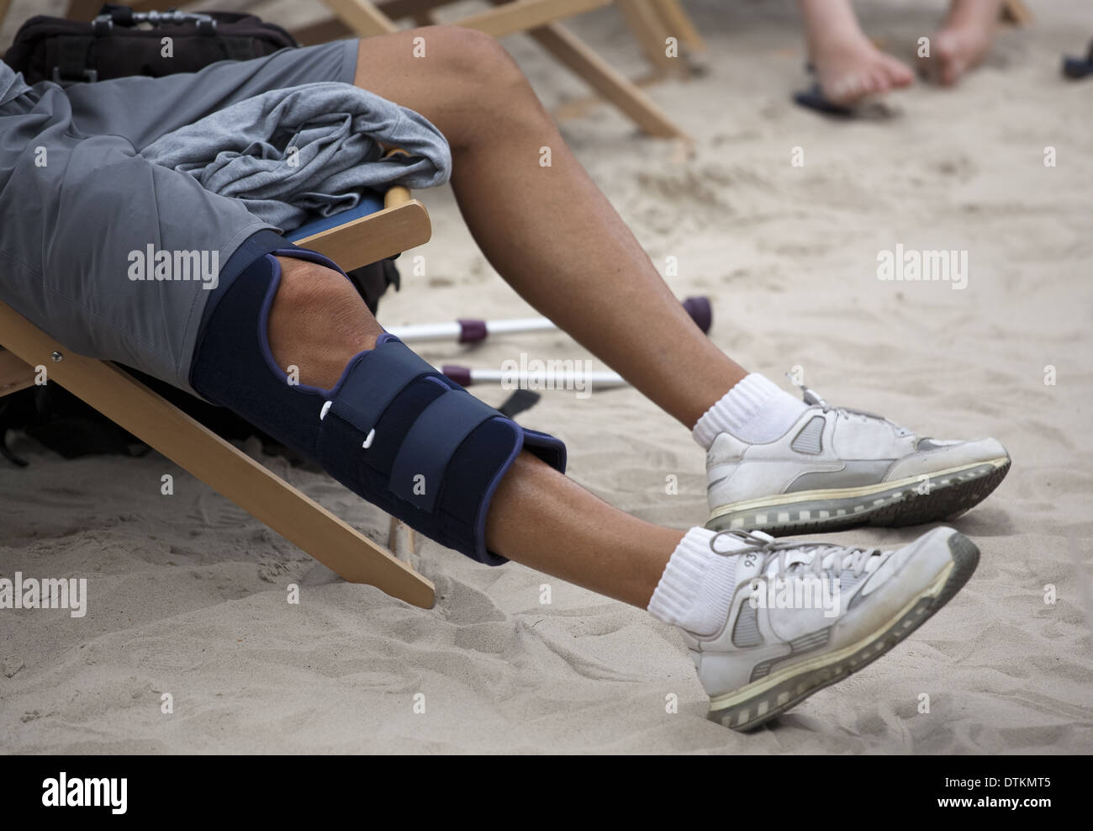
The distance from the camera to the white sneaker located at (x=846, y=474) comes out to 1.64 metres.
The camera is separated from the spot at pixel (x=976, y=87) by 3.29 metres.
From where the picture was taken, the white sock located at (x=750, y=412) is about 1.64 metres away.
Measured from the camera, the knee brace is 1.37 metres away.
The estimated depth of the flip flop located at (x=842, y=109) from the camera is 3.15 metres.
